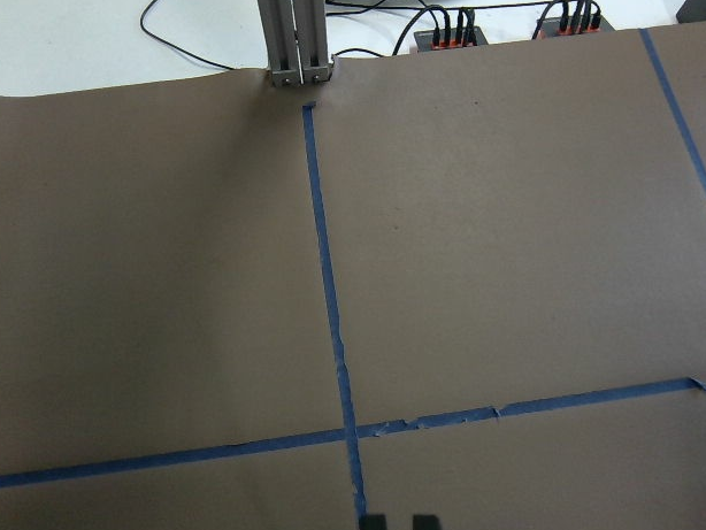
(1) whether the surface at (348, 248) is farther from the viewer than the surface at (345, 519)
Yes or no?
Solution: yes
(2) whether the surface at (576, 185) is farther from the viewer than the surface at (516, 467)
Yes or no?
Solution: yes
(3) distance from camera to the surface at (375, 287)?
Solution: around 19.9in
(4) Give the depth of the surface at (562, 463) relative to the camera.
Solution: around 17.7in
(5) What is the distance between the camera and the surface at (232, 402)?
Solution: around 18.4in
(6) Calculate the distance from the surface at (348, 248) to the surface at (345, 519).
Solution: around 9.4in
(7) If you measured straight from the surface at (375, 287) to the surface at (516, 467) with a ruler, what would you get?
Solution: around 7.8in
